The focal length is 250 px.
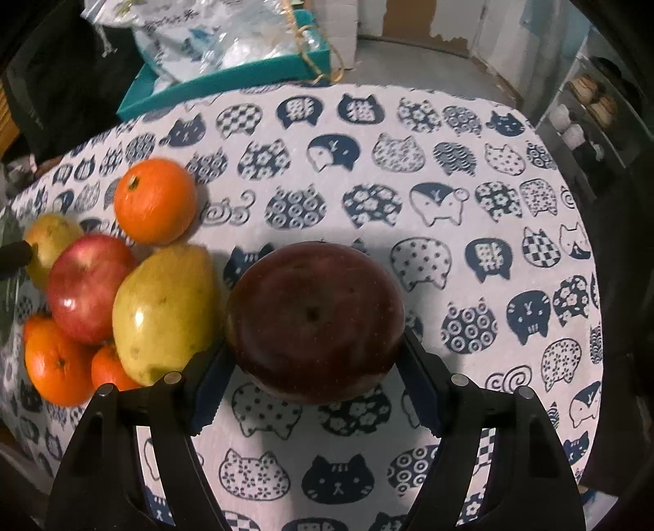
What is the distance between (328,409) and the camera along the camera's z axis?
126mm

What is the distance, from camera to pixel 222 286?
15.6 cm

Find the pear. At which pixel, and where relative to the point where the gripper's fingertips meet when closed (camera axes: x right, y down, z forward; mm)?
(163, 311), offset (-67, -16, -36)

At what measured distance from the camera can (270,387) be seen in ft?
0.27

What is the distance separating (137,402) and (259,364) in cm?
4.8

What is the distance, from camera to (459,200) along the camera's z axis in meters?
0.16

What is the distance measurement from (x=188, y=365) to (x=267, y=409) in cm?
7.0

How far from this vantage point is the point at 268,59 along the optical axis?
0.26 metres

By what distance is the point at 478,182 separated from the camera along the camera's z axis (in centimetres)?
16.2

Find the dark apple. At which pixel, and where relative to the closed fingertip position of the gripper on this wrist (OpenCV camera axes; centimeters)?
(314,319), offset (-0.2, -1.9, -4.9)

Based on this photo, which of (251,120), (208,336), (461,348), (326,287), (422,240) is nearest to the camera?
(326,287)

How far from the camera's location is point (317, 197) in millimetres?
171

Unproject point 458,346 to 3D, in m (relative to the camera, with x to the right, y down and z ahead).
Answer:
(0.086, 0.050, 0.130)

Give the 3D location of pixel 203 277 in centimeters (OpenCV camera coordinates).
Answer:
(-5.5, 0.6, 11.4)

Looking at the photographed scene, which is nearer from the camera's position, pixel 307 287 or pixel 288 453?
pixel 307 287

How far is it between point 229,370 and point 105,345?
9.6 cm

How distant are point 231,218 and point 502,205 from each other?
0.667 ft

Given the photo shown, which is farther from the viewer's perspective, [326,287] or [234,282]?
[234,282]

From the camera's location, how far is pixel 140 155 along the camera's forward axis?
0.18m
